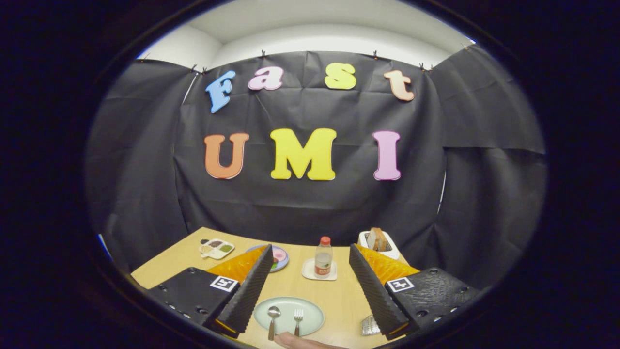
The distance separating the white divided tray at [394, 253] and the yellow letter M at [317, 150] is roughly 648 mm.
